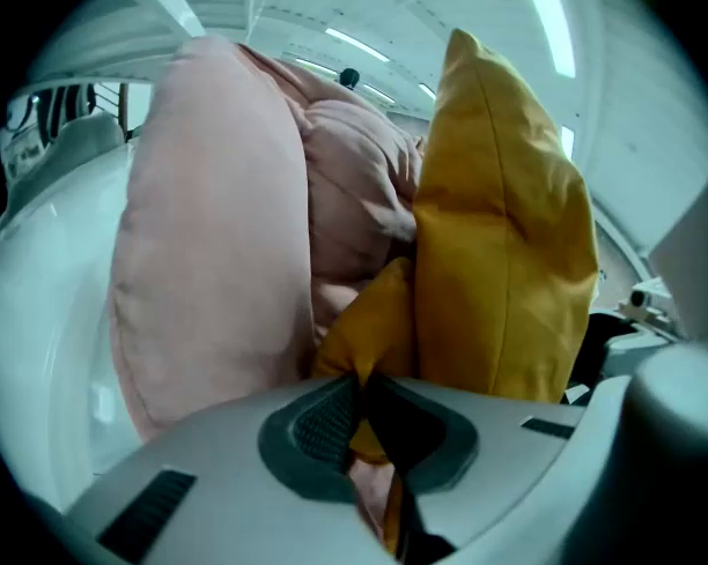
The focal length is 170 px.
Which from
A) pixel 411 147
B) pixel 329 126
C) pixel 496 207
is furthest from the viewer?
pixel 411 147

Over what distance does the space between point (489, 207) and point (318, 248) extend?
166 millimetres

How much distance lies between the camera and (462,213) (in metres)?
0.099

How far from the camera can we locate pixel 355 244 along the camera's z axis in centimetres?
20.5

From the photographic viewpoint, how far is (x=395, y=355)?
0.104 metres

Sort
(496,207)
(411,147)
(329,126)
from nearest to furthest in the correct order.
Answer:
(496,207), (329,126), (411,147)

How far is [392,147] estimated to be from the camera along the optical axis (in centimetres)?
16.8

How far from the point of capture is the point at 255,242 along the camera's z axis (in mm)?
88

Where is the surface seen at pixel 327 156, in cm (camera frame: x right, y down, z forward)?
(-2.6, -12.3, 14.8)

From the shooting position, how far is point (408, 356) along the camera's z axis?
0.104 meters

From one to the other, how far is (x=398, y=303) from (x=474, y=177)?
10.0 centimetres

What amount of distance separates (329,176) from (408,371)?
18.4cm

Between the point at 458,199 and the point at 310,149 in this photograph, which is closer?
the point at 458,199

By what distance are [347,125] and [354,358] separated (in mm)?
211

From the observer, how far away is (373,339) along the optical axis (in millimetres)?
104

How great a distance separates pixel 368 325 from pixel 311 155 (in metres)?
0.161

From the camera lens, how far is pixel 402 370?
0.103m

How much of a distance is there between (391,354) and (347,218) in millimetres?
146

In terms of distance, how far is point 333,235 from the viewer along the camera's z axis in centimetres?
19.3

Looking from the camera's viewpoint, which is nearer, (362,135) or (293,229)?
(293,229)

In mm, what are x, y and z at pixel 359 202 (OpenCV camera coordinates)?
(5, -87, 180)

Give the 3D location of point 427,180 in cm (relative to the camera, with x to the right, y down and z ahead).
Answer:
(5.1, -7.2, 10.7)

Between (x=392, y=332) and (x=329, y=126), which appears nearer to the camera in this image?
(x=392, y=332)
